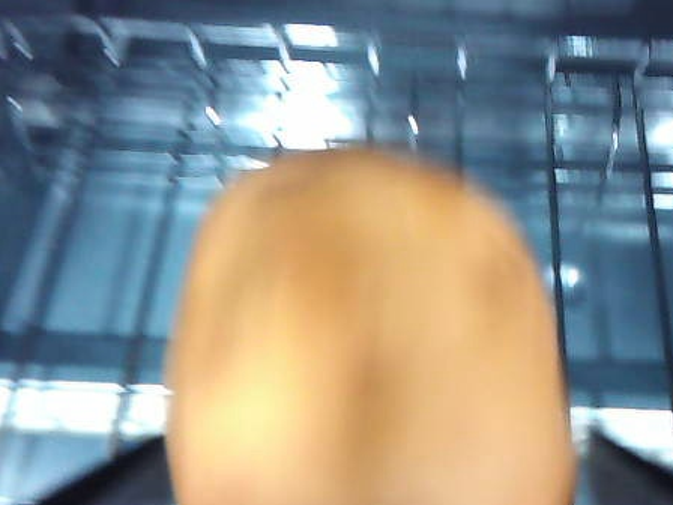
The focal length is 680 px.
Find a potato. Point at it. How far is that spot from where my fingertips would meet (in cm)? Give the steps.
Where the fingertips would meet: pixel (394, 439), depth ≈ 13.4 cm
Potato: pixel (371, 403), depth ≈ 8.2 cm
Forward = object depth − fingertip depth = 8.2 − 13.4 = -5.2 cm
Right of the fingertips ≈ -0.3 cm
Down from the fingertips ≈ -1.4 cm
Total distance = √(forward² + right² + down²) = √((-5.2)² + (-0.3)² + (-1.4)²) = 5.4 cm
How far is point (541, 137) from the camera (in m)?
0.240
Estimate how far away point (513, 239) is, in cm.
10.3
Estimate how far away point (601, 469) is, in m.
0.119
